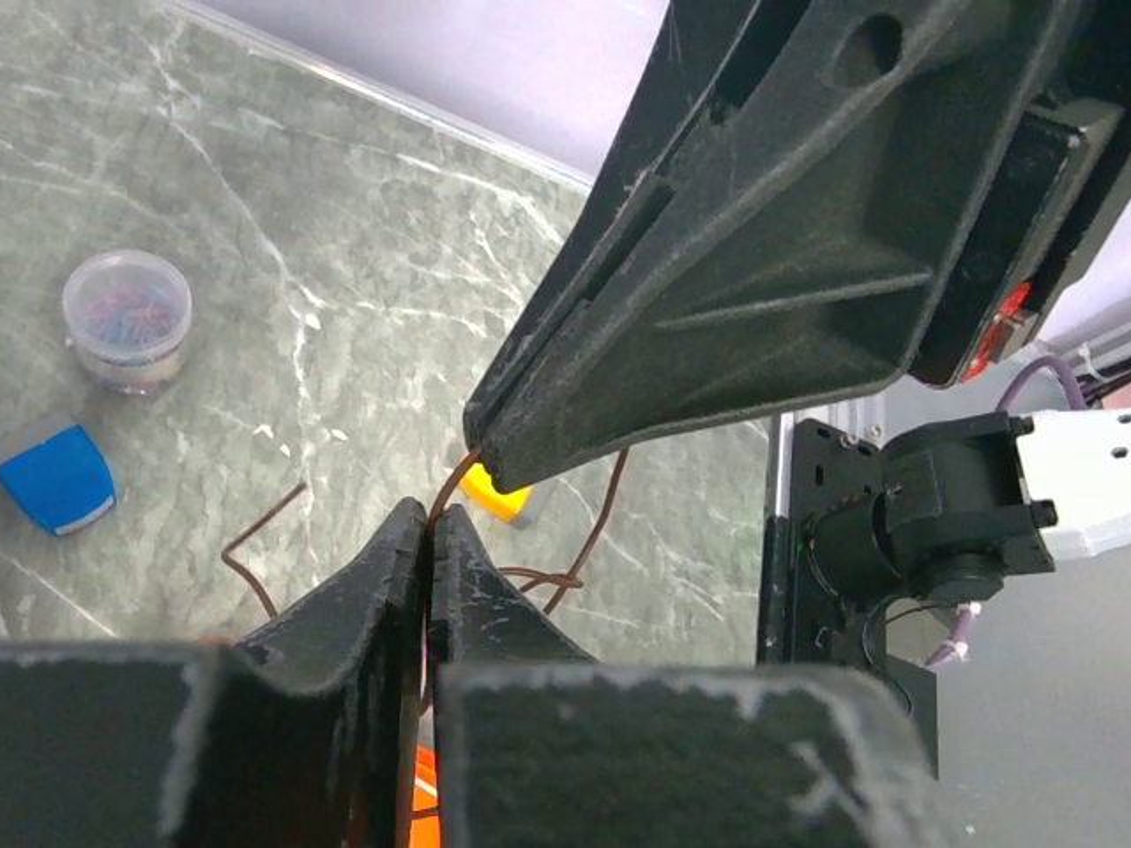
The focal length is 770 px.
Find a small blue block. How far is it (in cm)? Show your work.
Position in the image: (46, 460)
Endpoints: (25, 428), (88, 524)
Apparent span = √((88 - 25)² + (524 - 428)²) = 115 px
True span ≈ 5.6 cm
Distance = focal length × true span / apparent span = 770 × 5.6 / 115 = 37.5 cm
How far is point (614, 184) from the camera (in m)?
0.123
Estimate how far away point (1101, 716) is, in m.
0.521
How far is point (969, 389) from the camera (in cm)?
61.1
